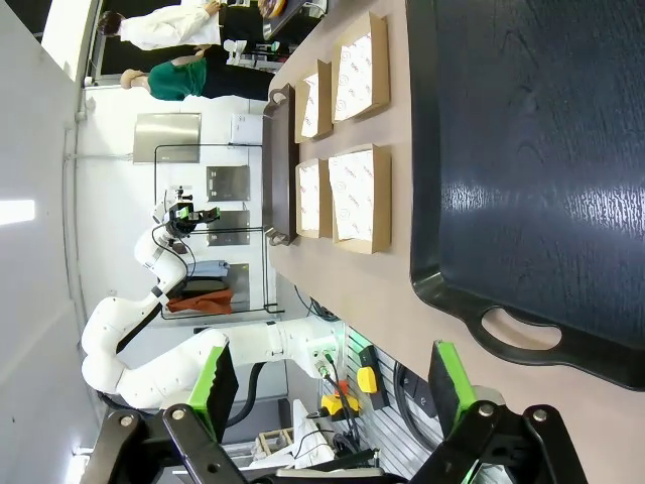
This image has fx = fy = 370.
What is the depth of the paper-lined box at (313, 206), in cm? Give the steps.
Real size ≈ 14.2 cm
Endpoints: (313, 160), (314, 237)
Size in the image = √((314 − 313)² + (237 − 160)²) = 77 px
Distance = focal length × real size / size in the image = 370 × 14.2 / 77 = 68.2 cm
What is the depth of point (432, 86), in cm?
35.4
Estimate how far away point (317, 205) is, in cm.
67.0
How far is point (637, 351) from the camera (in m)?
0.172
